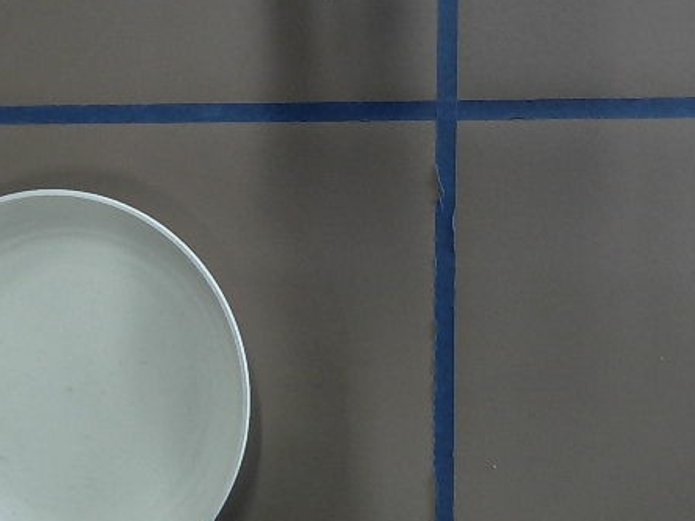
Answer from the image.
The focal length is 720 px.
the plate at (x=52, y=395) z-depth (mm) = 382
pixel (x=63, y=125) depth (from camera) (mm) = 382
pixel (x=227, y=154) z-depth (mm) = 372
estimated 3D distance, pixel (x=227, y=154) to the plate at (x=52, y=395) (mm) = 156
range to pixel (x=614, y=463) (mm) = 353
